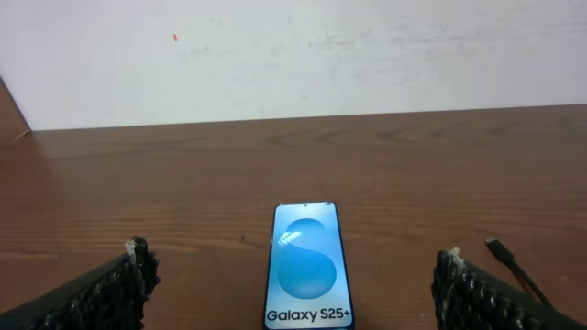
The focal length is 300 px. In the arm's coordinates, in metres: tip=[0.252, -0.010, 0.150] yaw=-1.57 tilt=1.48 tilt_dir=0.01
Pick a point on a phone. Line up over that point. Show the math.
Phone: pixel (308, 302)
Where the gripper would land: below the image
Offset right in the image ≈ 0.003 m
Offset up in the image ≈ 0.093 m
Image right, in the arm's axes = (cos(yaw), sin(yaw)) = (cos(-1.57), sin(-1.57)) = (0.001, -1.000)
Image up, in the arm's axes = (-sin(yaw), cos(yaw)) = (1.000, 0.001)
Move = offset right × image right + offset up × image up = 0.003 × (0.001, -1.000) + 0.093 × (1.000, 0.001) = (0.093, -0.003) m
Goal = tip + move = (0.252, -0.010) + (0.093, -0.003) = (0.345, -0.013) m
Length of the move = √(0.093² + (-0.003)²) = 0.093 m
Lined up before the move (within 0.02 m)? 0.093 ≥ 0.02, so no
